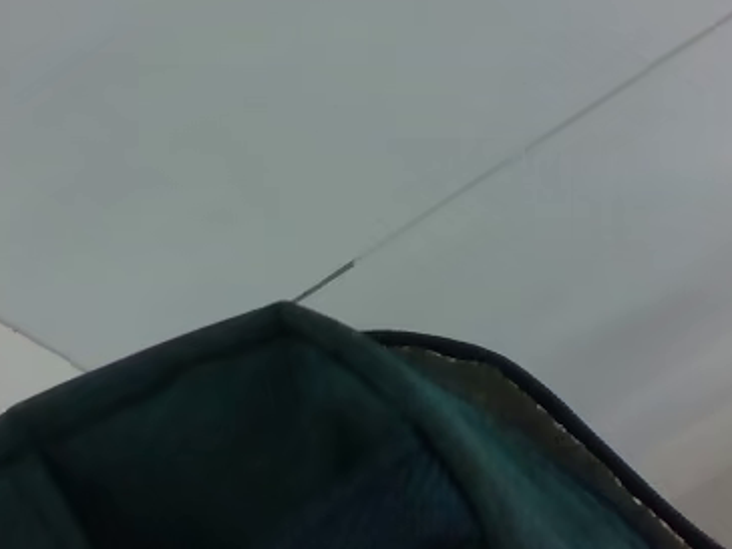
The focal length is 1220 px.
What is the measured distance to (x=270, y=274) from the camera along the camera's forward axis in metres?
0.636

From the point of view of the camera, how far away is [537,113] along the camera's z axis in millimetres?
643

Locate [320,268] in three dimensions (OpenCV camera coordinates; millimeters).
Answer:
(-24, -3, 657)

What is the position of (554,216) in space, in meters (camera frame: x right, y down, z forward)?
(0.112, -0.035, 0.750)

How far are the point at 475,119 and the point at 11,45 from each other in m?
0.265

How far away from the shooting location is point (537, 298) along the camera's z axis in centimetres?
83.9

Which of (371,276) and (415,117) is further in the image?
(371,276)

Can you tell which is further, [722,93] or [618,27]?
[722,93]

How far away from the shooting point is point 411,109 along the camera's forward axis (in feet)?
1.904

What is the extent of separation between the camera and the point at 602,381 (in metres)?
1.056

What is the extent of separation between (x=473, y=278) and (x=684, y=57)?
0.181 metres

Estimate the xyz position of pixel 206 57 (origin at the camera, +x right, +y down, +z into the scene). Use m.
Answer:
(-0.063, -0.086, 0.477)

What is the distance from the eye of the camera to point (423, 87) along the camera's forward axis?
0.570m

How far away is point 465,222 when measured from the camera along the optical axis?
0.698m

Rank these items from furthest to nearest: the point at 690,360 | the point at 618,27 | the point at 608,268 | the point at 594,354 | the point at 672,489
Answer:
the point at 672,489
the point at 690,360
the point at 594,354
the point at 608,268
the point at 618,27

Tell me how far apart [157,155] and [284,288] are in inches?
6.36

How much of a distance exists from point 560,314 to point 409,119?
0.335m

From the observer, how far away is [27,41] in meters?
0.422

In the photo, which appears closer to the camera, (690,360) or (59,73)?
(59,73)

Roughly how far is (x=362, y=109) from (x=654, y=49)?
179mm

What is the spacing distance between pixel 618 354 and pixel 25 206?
0.638 meters

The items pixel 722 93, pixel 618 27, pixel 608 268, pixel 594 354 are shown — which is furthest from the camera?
pixel 594 354

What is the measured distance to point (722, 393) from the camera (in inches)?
50.64
